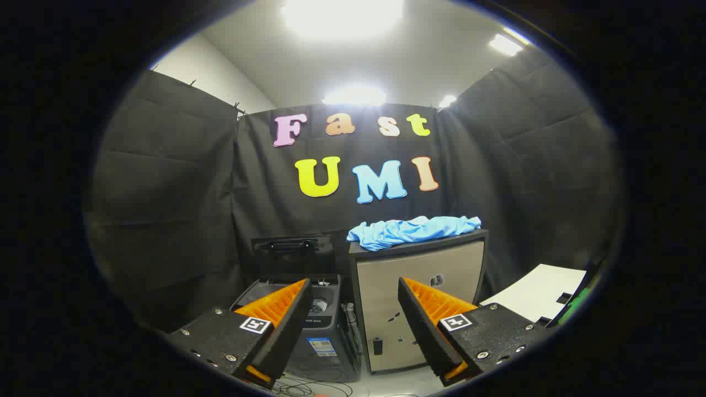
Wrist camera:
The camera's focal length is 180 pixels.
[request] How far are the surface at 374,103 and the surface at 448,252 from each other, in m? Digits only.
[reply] 1.51
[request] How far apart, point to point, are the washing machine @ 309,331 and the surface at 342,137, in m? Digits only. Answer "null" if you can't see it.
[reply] 1.35
